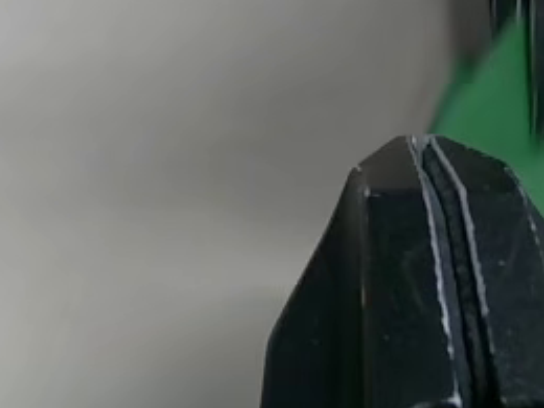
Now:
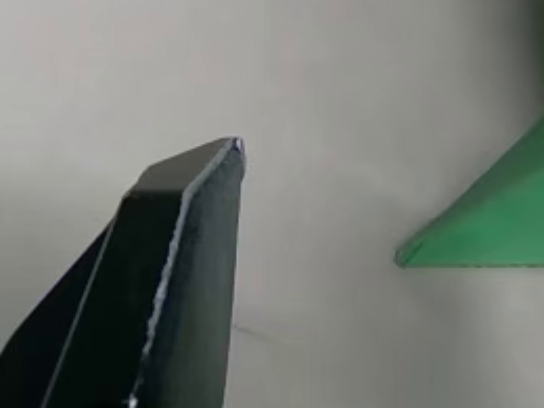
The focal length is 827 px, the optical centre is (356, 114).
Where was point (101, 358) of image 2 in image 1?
on the gripper
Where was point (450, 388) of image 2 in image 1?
out of view
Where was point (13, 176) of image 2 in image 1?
out of view
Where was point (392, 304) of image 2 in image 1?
out of view
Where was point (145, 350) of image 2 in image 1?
on the gripper
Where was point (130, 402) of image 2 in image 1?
on the gripper
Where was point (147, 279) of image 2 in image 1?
on the gripper
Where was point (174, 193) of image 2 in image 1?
on the gripper
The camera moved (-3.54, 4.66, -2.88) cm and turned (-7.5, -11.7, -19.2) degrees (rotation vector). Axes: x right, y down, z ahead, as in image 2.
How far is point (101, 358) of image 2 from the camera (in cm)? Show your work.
Match in image 1: it moves with the camera, so can't triangulate
Depth ≈ 6.1 cm
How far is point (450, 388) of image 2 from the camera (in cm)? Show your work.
Match in image 1: out of view, so can't triangulate
Depth ≈ 13.1 cm
